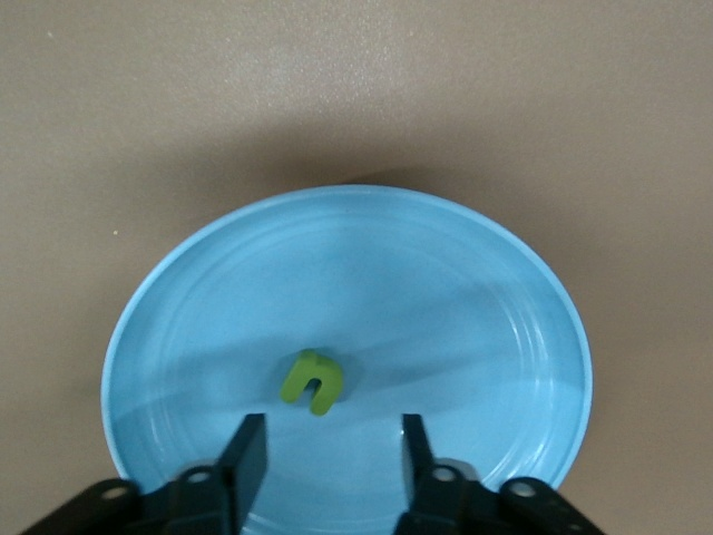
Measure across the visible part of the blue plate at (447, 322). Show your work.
Actual span ≈ 18.4 cm
Opposite edges: (106, 363), (589, 357)
Span in pixels = √((589 - 106)² + (363 - 357)²) = 483 px
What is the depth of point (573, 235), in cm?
18.1
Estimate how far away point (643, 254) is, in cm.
18.6
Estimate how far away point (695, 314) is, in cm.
19.8
